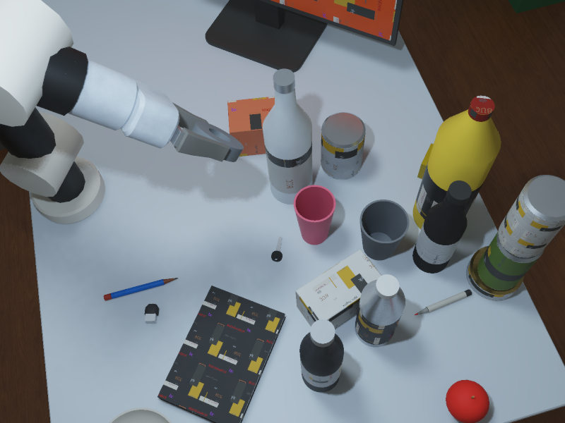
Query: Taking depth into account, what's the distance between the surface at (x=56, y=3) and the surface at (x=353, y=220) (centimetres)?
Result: Roughly 83.1 centimetres.
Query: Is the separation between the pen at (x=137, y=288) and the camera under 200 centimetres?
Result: yes
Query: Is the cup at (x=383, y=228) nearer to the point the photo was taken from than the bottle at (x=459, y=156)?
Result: no
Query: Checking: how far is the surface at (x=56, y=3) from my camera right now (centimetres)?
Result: It's roughly 132.6 centimetres from the lens.
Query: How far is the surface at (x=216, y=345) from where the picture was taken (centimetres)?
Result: Roughly 94.1 centimetres.
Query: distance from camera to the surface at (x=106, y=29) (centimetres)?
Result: 128.3 centimetres.
